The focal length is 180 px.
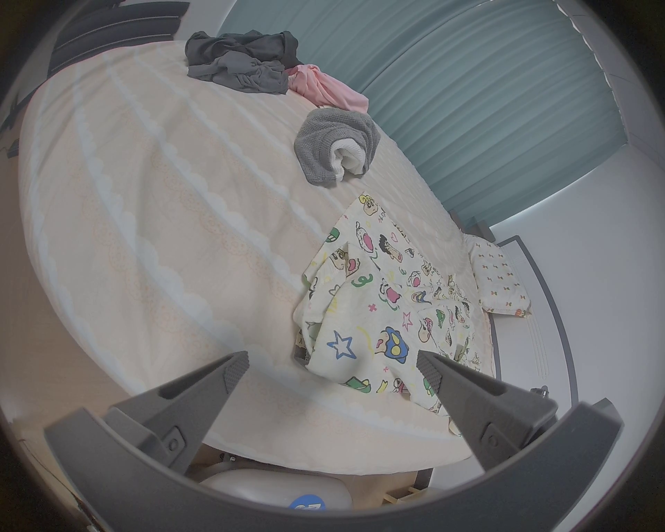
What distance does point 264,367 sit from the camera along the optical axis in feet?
0.394

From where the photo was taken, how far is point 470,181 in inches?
47.69

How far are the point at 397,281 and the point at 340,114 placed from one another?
0.954 feet

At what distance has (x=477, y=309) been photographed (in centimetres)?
68.7

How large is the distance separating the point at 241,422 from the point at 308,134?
34.9cm

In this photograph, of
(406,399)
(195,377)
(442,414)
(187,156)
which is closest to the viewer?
(195,377)

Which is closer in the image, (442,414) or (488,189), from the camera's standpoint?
(442,414)

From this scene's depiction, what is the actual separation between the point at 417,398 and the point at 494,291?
3.369ft

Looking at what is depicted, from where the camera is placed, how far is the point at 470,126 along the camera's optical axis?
918 millimetres

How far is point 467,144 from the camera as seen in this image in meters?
1.020

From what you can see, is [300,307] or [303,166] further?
[303,166]

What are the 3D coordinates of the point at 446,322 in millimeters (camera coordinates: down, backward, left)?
(136, -370, -273)

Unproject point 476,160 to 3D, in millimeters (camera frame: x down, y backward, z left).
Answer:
(-853, -1073, -1173)

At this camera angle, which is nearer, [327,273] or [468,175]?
[327,273]

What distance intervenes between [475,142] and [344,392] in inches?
69.20

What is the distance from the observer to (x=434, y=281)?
0.402 meters

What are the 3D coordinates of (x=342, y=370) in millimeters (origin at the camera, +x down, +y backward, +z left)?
(82, -128, -9)

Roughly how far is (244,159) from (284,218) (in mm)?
95

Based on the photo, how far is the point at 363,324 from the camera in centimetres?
15.5

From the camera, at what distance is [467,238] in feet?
3.717

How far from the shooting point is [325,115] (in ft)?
0.778

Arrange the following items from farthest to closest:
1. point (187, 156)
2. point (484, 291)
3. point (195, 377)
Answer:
1. point (484, 291)
2. point (187, 156)
3. point (195, 377)

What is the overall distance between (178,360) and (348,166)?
0.328 metres
